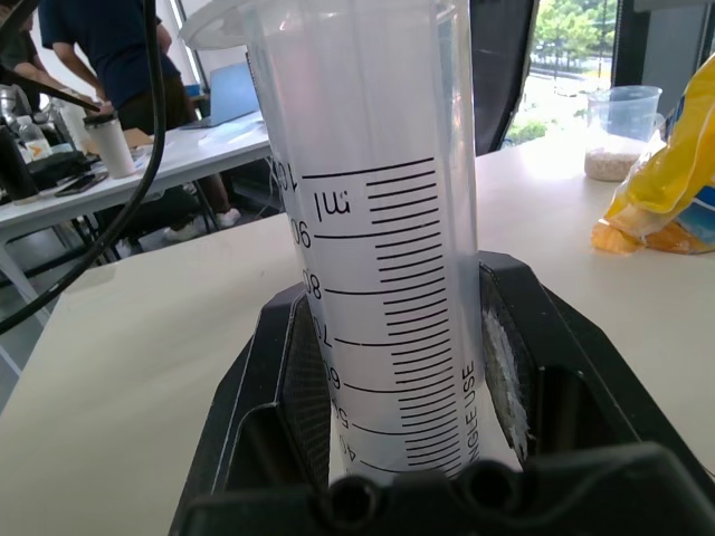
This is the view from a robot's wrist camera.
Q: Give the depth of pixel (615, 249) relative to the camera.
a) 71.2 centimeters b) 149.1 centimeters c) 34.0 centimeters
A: c) 34.0 centimeters
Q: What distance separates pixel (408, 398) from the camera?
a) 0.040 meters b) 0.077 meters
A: b) 0.077 meters
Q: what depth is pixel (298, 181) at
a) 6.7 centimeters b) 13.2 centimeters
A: a) 6.7 centimeters
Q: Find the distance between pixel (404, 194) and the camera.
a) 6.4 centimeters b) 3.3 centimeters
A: a) 6.4 centimeters
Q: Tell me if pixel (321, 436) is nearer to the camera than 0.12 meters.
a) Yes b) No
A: a) Yes
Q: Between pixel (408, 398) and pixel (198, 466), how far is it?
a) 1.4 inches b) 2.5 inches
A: a) 1.4 inches
